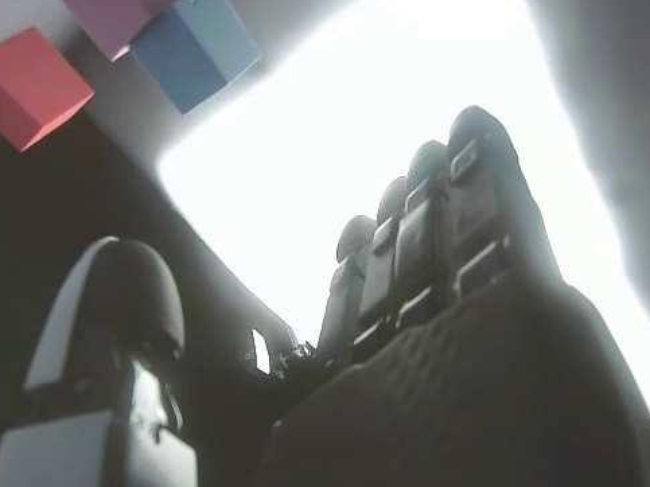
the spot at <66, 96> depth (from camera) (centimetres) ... 39
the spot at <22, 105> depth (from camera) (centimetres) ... 37
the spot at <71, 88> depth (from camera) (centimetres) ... 40
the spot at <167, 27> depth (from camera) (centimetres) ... 28
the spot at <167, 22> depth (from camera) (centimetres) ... 28
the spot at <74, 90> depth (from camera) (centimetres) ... 40
